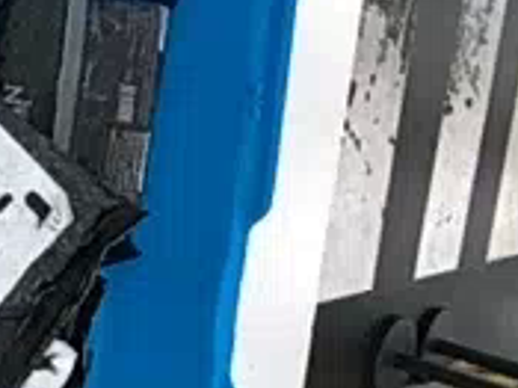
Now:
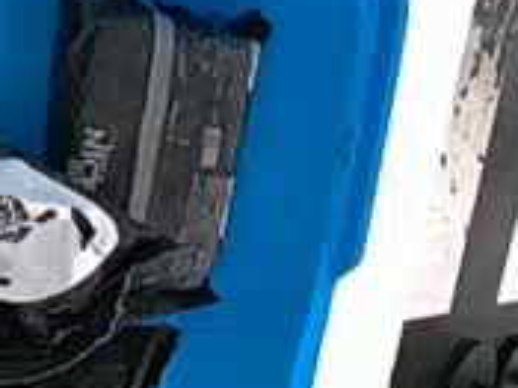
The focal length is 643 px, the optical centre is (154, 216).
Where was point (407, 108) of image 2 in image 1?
[310, 76]
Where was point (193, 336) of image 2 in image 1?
[119, 287]
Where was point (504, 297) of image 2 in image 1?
[421, 272]
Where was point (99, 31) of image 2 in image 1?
out of view
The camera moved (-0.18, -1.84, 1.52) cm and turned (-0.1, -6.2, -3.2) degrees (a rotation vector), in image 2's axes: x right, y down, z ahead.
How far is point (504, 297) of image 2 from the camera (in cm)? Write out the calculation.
Match in image 1: (421, 272)
Lens distortion: small
With the camera's turn undone = (421, 272) rotated by (0.1, 6.2, 3.2) degrees = (503, 291)
Shift in y = 291 − 297 = -6 px, too small to triangulate
Estimated depth ≈ 230.4 cm
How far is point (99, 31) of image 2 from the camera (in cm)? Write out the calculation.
Match in image 1: out of view, so can't triangulate
Estimated depth ≈ 21.1 cm
